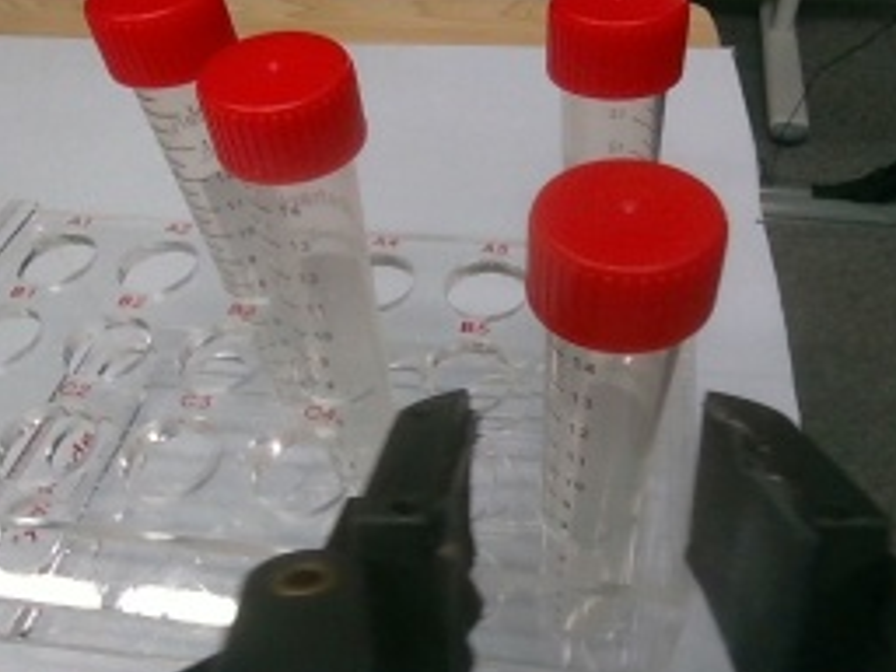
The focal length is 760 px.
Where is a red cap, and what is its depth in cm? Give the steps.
Pixel: (628, 246)
Edge pixels: (530, 257), (722, 257)
Size in the image = 722 - 530 = 192 px
Physical size ~ 2.0 cm
Distance = focal length * physical size / size in the image = 760 * 2.0 / 192 = 7.9 cm
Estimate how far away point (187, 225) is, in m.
0.172
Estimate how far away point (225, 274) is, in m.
0.153
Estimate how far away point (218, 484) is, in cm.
13.3
